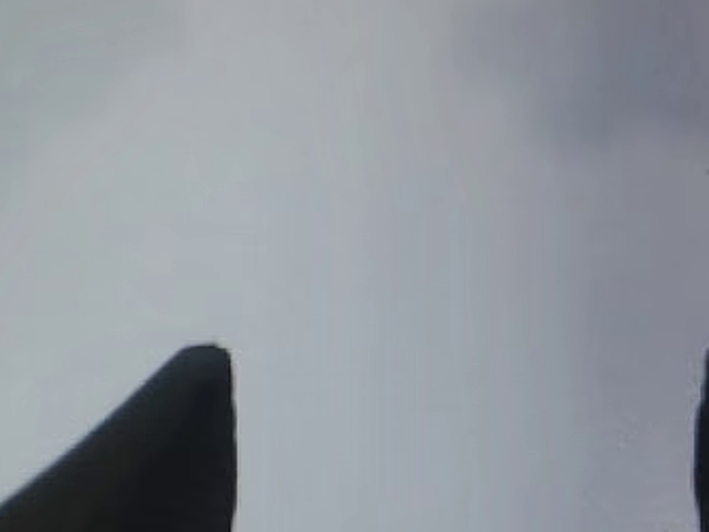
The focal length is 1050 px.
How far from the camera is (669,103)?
29.2 cm

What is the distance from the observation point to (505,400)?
0.976ft

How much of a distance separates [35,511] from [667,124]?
0.240 metres

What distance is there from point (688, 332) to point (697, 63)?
0.253 feet

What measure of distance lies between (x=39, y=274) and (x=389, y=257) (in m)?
0.093

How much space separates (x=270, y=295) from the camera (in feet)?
0.962

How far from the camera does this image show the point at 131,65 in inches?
11.30

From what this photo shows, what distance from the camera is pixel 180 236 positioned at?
291 mm

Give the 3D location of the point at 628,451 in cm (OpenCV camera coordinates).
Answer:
(7.8, 5.2, 30.0)

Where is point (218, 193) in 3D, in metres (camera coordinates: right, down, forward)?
(-0.037, -0.020, 0.290)

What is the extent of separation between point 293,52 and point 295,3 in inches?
0.54

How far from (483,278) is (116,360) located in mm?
101

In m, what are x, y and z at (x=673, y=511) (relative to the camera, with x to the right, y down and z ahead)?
(0.090, 0.069, 0.301)

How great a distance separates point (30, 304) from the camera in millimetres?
292

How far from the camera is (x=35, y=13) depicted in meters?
0.285

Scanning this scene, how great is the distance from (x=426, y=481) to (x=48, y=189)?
0.130 m

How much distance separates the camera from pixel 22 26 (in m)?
0.285

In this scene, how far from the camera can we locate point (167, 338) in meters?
0.293
